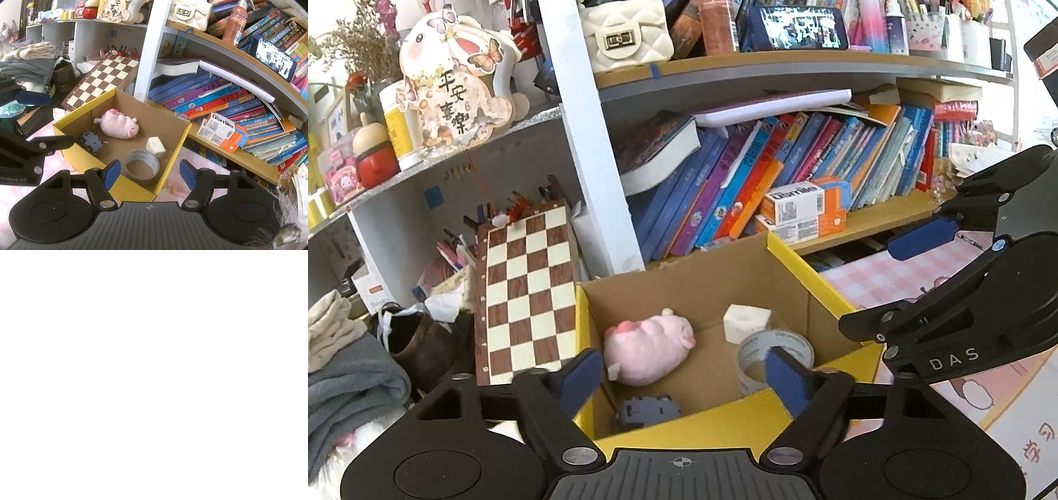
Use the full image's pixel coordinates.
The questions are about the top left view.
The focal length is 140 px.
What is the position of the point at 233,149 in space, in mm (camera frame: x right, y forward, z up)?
(273, 405, -69)

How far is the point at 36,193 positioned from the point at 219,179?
0.104m

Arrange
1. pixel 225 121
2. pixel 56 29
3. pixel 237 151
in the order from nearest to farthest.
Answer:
pixel 225 121, pixel 237 151, pixel 56 29

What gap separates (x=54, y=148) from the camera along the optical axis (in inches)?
4.51

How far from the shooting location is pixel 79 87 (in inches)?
16.91

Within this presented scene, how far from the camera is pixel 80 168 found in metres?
0.290

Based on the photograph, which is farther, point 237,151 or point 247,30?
point 237,151

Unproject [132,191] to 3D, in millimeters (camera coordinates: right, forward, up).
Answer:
(-28, 217, -102)

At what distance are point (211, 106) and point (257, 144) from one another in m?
0.225

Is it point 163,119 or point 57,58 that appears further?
point 57,58

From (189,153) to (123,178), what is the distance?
0.280 m

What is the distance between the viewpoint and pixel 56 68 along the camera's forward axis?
409mm

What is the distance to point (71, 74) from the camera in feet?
1.372

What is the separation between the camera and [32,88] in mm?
339

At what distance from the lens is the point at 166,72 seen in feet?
1.304

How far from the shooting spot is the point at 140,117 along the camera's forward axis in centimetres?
40.6

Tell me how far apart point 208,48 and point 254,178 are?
59.2cm
